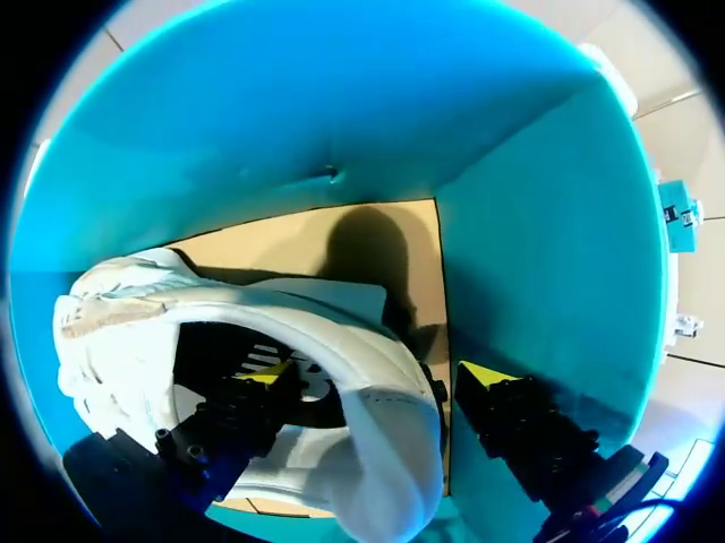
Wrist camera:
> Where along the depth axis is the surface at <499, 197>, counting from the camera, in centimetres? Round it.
9 cm or so.
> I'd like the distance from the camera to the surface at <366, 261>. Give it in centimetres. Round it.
15 cm or so.
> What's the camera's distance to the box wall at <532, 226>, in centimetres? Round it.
It's roughly 7 cm from the lens.
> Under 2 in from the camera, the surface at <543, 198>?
No
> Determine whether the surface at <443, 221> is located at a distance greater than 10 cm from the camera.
Yes
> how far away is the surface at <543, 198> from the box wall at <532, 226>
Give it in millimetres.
12 mm or so.
